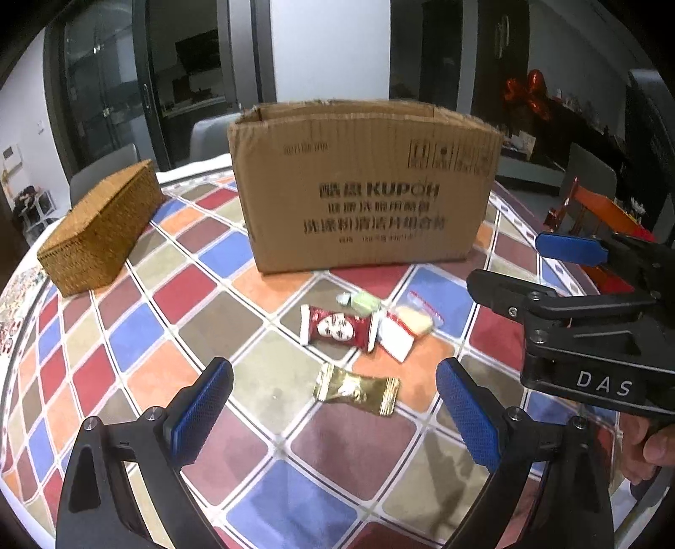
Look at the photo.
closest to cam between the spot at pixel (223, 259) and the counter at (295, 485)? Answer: the counter at (295, 485)
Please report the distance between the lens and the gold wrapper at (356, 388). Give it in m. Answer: 0.176 m
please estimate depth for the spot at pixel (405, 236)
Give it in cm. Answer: 23.8 cm
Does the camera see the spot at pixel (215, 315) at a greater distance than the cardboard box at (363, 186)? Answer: yes
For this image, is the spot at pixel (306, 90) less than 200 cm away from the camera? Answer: yes
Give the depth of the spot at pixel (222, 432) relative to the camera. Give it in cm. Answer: 15.7 cm
